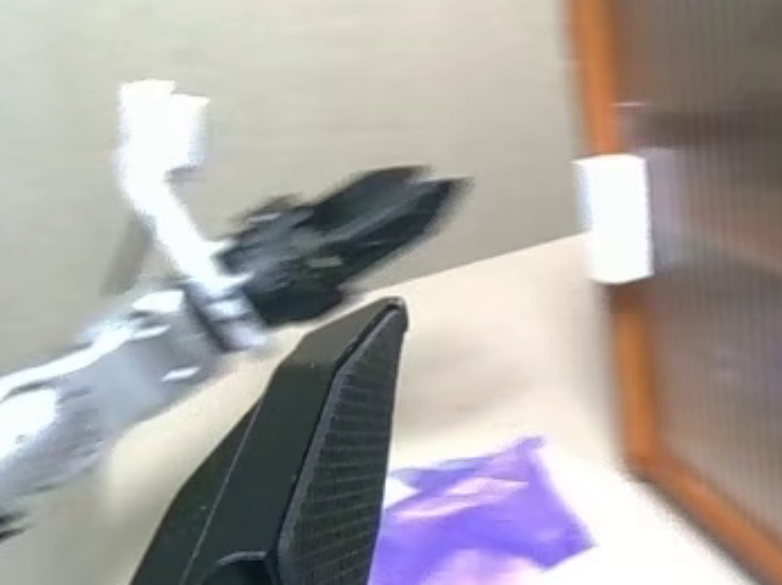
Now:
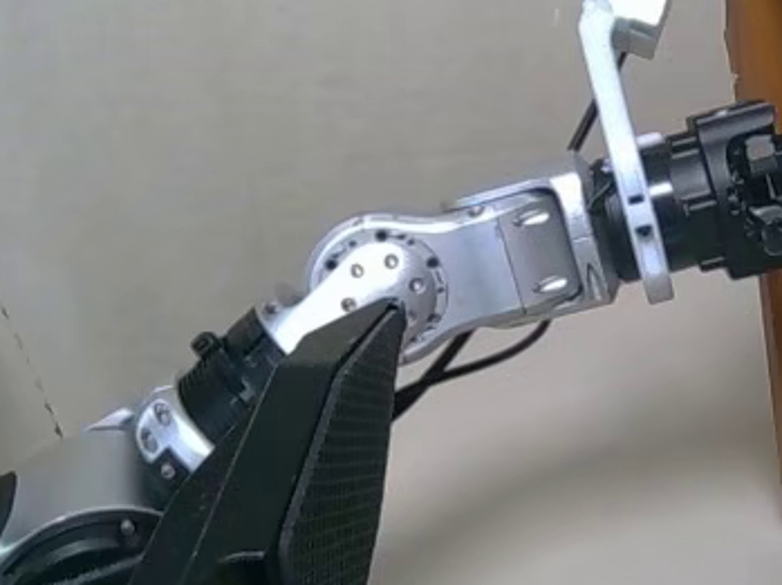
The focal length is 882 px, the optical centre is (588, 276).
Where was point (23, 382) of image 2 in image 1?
out of view
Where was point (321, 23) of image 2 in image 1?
out of view
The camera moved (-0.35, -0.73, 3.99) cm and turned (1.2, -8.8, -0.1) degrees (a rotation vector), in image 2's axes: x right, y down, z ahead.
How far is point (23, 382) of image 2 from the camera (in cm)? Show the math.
Same point in image 1: out of view, so can't triangulate
Estimated depth ≈ 79.4 cm
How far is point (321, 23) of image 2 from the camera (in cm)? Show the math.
Same point in image 1: out of view, so can't triangulate
Estimated depth ≈ 78.9 cm
